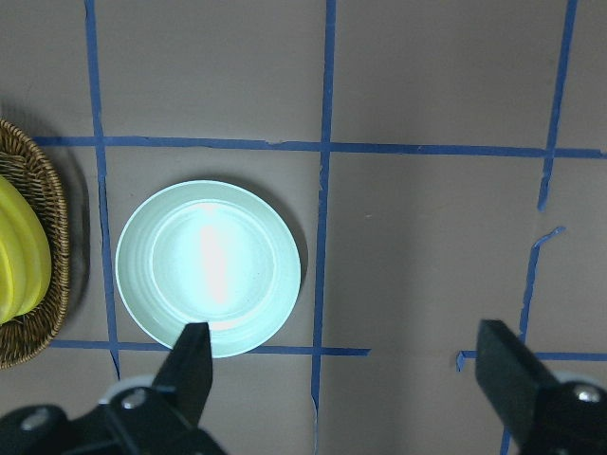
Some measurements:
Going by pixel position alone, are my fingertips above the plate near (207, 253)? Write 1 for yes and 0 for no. 0
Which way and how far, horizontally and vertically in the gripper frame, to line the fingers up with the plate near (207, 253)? left by 13.3 cm; down by 6.0 cm
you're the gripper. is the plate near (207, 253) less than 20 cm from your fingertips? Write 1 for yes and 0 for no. 0
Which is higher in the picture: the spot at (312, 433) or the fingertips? the fingertips
